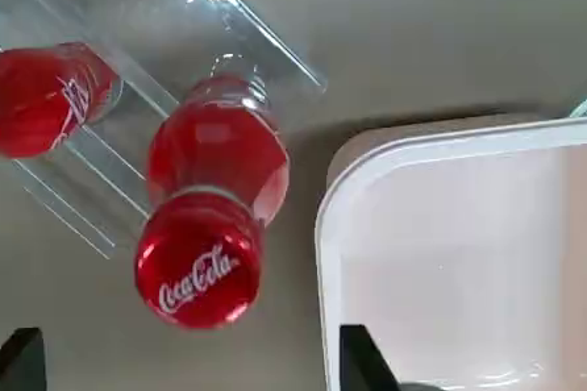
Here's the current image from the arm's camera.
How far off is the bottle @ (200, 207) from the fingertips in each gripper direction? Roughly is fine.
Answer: 0 centimeters to the right / 5 centimeters up / 4 centimeters back
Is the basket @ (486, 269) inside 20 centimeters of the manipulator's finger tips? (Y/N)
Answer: N
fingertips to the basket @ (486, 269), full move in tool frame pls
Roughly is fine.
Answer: 24 centimeters to the right / 9 centimeters down / 29 centimeters forward
